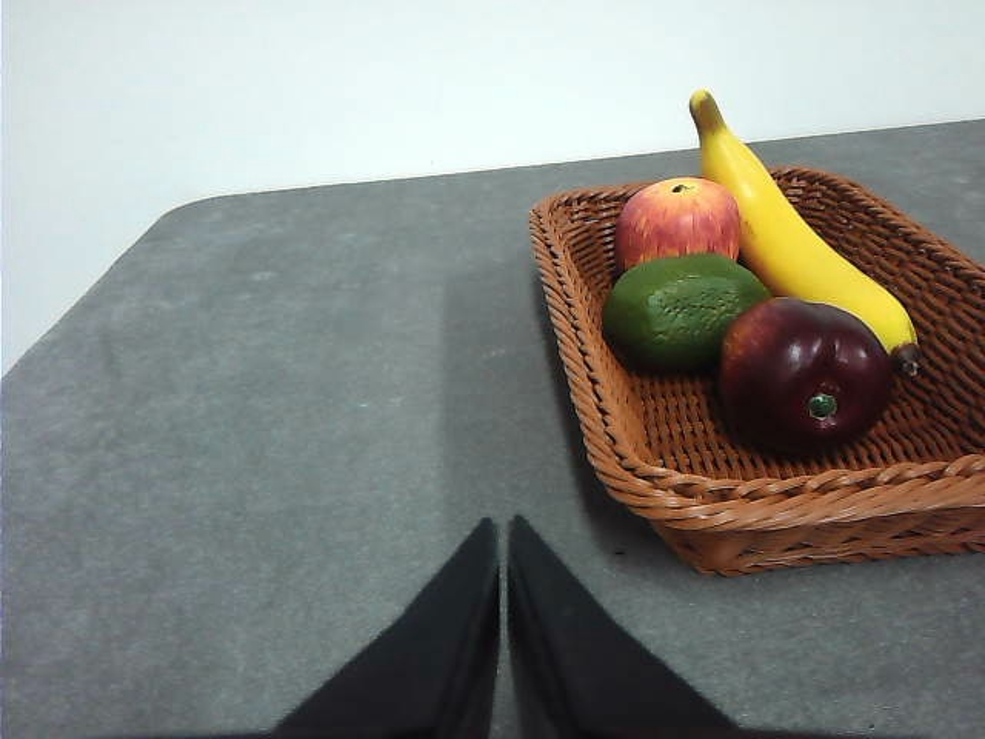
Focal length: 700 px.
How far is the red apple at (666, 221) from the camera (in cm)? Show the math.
True size ~ 6.4 cm
Endpoints: (616, 226), (739, 215)
Size in the image = sqrt((739 - 616)**2 + (226 - 215)**2) = 123 px
Depth = focal length * true size / size in the image = 700 * 6.4 / 123 = 36.4 cm
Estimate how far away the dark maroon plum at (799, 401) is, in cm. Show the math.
True size ~ 6.2 cm
Endpoints: (788, 454), (820, 303)
Size in the image = sqrt((820 - 788)**2 + (454 - 303)**2) = 154 px
Depth = focal length * true size / size in the image = 700 * 6.2 / 154 = 28.2 cm
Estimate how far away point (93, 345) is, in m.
0.440
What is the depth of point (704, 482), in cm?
20.8
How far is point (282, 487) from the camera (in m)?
0.315
